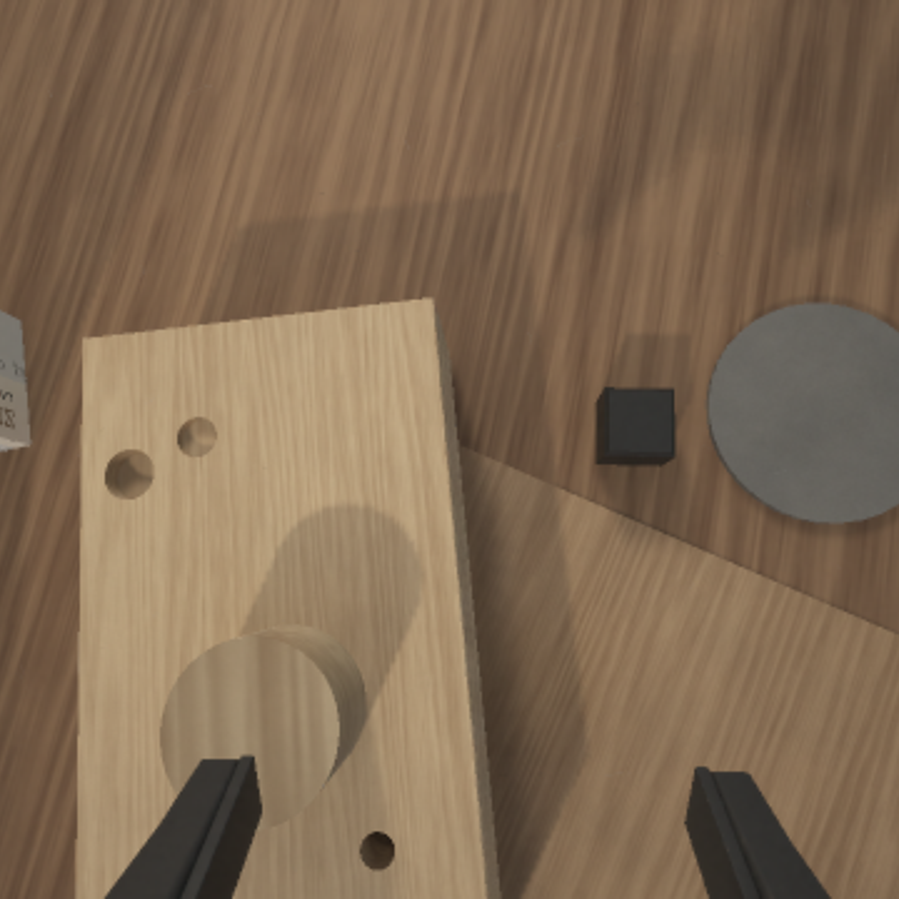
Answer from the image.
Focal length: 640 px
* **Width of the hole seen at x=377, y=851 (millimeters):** 10 mm
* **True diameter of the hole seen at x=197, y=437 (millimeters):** 13 mm
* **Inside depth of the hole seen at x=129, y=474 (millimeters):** 7 mm
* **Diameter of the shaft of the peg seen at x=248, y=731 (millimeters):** 45 mm
